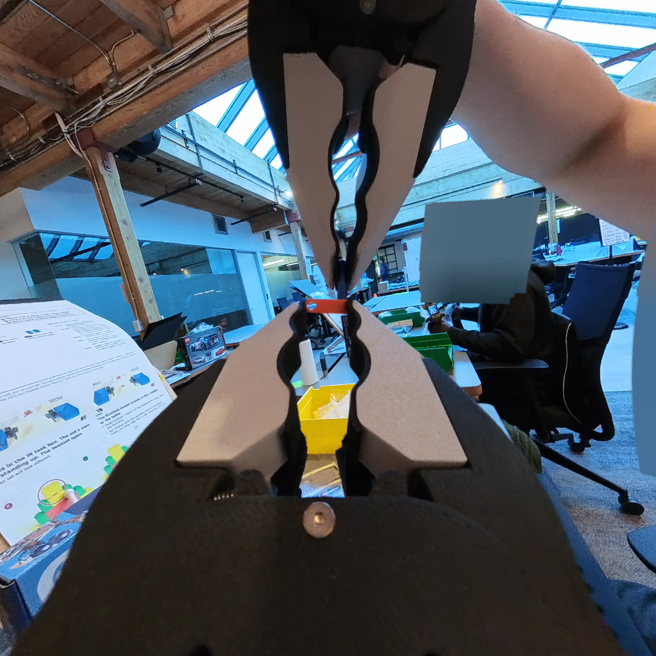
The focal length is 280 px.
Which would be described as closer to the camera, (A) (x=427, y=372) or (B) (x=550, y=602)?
(B) (x=550, y=602)

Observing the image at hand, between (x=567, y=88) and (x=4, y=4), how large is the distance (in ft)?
9.640

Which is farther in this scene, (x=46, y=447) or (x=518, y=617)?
(x=46, y=447)

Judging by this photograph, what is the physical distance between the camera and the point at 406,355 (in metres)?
0.095

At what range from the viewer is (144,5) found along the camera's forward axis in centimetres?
200.8

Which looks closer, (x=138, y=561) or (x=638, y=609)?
(x=138, y=561)

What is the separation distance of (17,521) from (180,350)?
77.00 inches

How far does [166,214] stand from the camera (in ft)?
16.401

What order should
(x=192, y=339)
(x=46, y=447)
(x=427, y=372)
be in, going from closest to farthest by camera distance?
(x=427, y=372) < (x=46, y=447) < (x=192, y=339)

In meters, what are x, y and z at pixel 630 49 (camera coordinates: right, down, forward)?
(4.946, -4.560, 4.499)

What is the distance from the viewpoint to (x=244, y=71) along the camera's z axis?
7.192 feet

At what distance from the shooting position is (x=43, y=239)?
11.058 feet

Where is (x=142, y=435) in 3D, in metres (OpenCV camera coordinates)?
(-0.047, 0.027, 0.070)

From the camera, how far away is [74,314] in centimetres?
54.2

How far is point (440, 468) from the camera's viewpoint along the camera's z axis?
6.3 cm

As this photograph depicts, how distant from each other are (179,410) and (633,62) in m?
8.566

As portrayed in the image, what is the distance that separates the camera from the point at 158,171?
445.1 cm

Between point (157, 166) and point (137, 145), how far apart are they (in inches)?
60.02

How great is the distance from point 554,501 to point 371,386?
54.1 centimetres

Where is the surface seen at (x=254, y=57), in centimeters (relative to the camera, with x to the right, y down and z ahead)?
(-3.0, -10.9, 11.1)

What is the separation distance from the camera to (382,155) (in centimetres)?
12.6

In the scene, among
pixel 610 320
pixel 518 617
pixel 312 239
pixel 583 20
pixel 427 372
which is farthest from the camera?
pixel 583 20

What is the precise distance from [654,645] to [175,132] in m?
5.130
